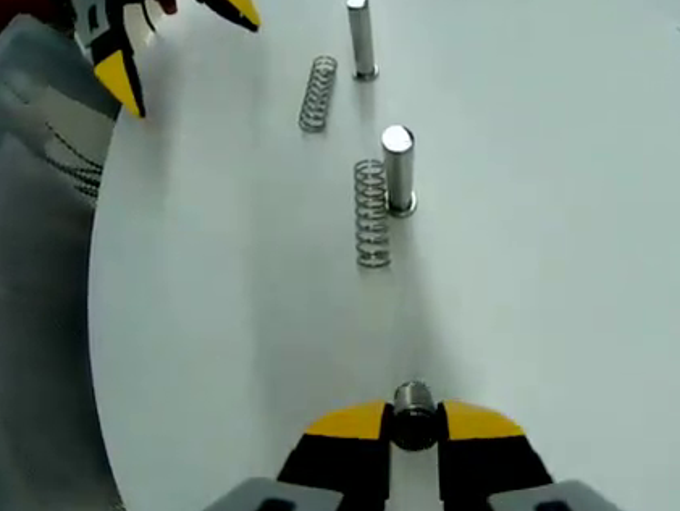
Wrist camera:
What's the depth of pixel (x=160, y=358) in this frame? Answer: Roughly 17.3 cm.
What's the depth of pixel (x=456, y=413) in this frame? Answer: Roughly 9.6 cm.
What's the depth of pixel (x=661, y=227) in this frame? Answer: Roughly 13.7 cm.
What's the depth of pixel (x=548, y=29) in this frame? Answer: Roughly 18.8 cm.
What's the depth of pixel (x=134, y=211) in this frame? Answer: Roughly 20.4 cm.
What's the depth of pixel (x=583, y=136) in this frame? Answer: Roughly 16.1 cm.
